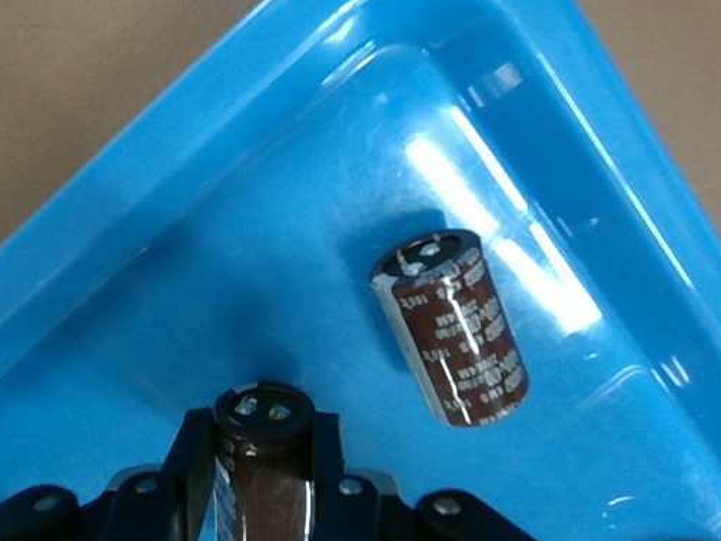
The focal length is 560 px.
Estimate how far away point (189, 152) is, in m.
0.120
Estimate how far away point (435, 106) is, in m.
0.146
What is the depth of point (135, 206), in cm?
12.4
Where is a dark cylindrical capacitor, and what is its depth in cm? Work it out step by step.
Position in the image: (432, 282)
Edge pixels: (417, 237), (482, 422)
Apparent size = √((482 − 417)² + (422 − 237)²) = 196 px
Actual size ≈ 5.2 cm
Distance from the camera = focal length × actual size ÷ apparent size = 560 × 5.2 ÷ 196 = 14.9 cm
